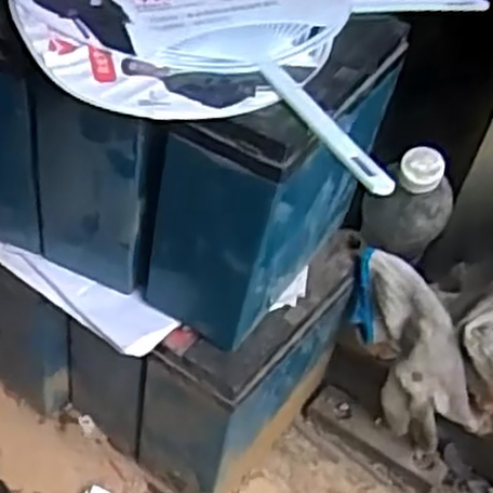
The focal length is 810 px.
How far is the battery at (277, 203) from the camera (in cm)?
55.5
